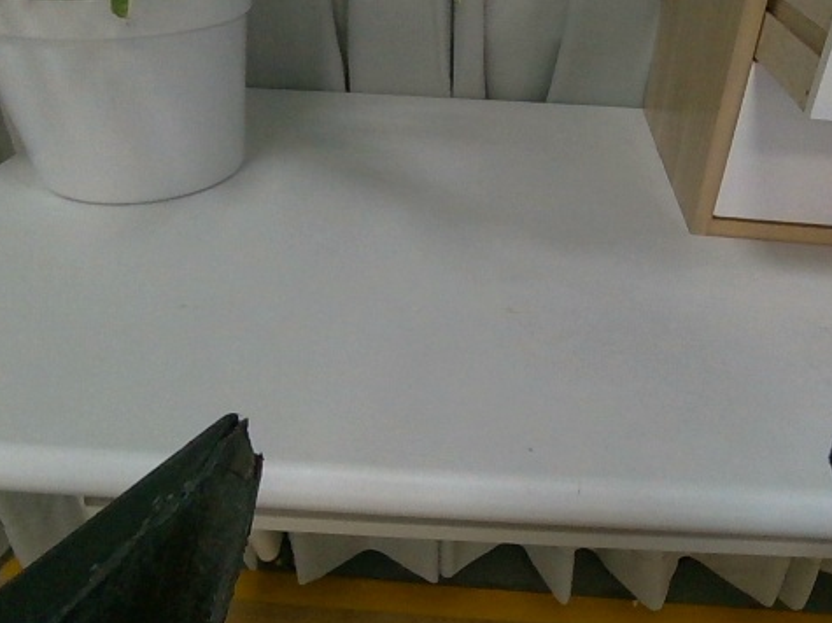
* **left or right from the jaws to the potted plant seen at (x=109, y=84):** left
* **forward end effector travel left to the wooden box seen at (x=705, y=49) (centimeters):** 40.2
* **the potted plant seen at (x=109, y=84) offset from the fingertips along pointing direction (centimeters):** 34.8
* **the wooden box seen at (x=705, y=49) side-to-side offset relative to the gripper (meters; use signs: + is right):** 0.147
